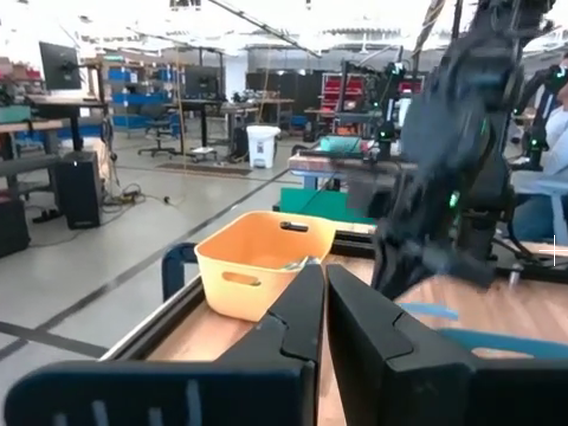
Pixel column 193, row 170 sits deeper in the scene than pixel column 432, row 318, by four hundred eighty-four centimetres.
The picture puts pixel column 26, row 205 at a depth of three hundred forty-eight centimetres.
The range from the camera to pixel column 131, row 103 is five hundred forty centimetres.
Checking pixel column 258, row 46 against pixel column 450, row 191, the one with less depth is pixel column 450, row 191.
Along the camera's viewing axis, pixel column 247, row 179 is five hundred three centimetres out.
